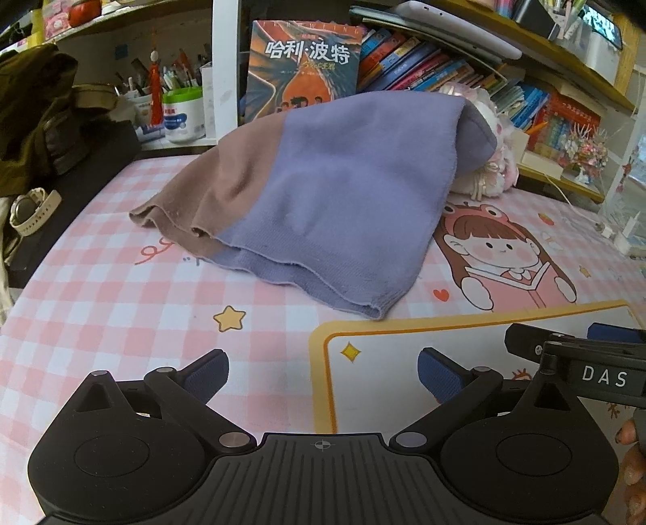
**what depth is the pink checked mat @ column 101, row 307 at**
21.5 centimeters

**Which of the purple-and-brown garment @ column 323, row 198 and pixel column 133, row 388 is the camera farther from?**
the purple-and-brown garment @ column 323, row 198

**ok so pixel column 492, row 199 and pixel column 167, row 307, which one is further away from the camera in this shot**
pixel column 492, row 199

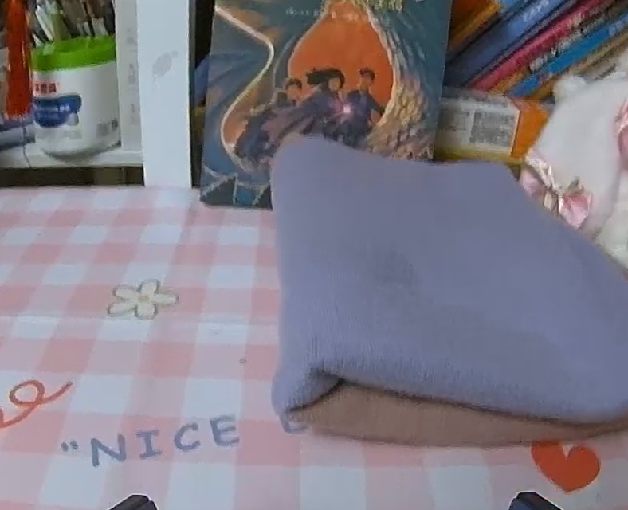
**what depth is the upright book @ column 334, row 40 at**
38.0 centimeters

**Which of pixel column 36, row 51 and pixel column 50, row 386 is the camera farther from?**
pixel column 36, row 51

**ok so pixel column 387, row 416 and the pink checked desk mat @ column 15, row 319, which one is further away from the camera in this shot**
the pink checked desk mat @ column 15, row 319

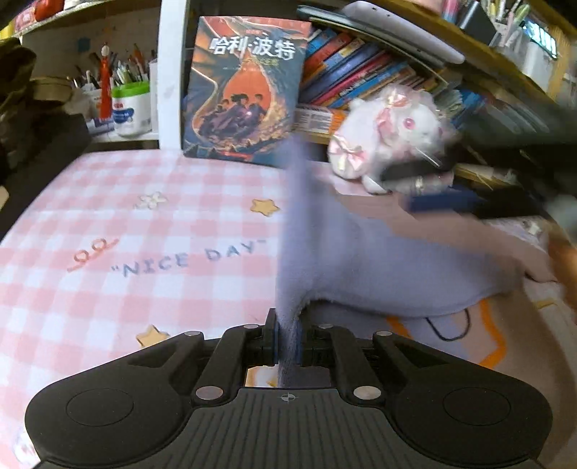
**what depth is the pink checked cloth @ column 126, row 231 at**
24.8 centimeters

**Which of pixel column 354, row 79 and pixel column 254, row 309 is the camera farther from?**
pixel column 354, row 79

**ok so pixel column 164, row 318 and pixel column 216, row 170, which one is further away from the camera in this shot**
pixel column 216, row 170

